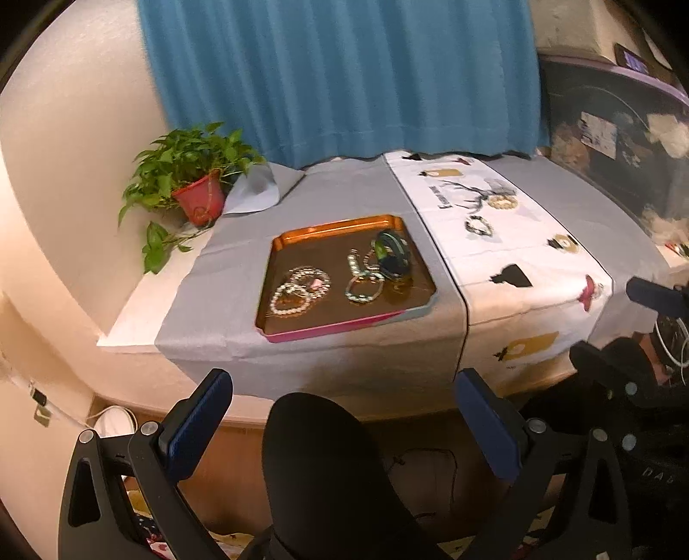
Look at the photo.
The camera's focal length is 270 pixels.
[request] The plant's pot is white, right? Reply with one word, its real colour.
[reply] Red
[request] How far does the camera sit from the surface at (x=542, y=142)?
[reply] Somewhere near 27.1 inches.
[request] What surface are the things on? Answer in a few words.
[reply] A ledge covered with grey cloth
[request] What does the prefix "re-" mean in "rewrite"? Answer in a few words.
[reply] Again, or once more
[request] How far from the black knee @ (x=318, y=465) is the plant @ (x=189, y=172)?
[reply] It's about 28.6 inches.
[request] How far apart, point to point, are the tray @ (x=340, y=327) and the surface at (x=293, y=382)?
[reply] Somewhere around 6.4 inches.
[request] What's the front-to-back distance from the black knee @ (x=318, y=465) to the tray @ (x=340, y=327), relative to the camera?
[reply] Estimated 4.3 inches.
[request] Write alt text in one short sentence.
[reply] A tray of beaded bracelets sits on a cloth-covered ledge beside a potted plant and a blue curtain.
